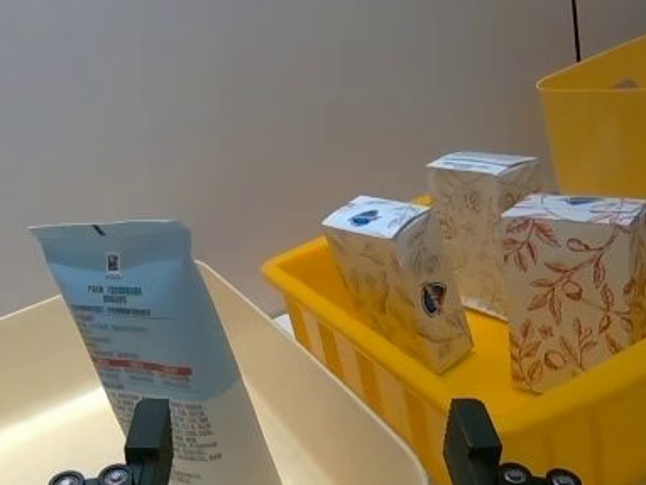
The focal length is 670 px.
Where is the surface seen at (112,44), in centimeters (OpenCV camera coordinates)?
(-13.6, -12.7, 43.1)

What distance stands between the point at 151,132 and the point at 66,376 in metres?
0.179

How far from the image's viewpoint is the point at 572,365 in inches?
13.06

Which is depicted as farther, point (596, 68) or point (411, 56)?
point (596, 68)

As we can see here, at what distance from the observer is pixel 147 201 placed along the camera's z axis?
0.464m

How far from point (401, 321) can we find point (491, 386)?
0.201 ft

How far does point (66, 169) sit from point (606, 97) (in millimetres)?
361

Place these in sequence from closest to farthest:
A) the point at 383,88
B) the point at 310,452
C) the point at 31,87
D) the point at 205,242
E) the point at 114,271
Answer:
the point at 114,271, the point at 310,452, the point at 31,87, the point at 205,242, the point at 383,88

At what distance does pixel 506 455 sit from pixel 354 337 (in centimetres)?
10.7

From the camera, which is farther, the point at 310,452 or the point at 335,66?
the point at 335,66

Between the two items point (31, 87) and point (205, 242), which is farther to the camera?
point (205, 242)

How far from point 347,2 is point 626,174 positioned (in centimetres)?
23.1

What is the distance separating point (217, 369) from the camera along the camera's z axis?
22.3 centimetres

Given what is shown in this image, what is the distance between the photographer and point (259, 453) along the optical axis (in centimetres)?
24.3

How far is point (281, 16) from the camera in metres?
0.475

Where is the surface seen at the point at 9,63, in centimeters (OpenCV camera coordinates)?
(-19.3, -11.0, 40.6)

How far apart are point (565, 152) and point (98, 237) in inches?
15.47

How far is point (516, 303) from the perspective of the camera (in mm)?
341

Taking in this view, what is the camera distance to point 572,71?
1.804 feet

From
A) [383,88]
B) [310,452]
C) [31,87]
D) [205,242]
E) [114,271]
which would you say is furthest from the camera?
[383,88]

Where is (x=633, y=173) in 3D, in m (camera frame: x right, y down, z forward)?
(0.212, -0.047, 0.470)

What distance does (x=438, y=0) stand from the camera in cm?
52.8

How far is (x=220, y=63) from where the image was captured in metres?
0.464
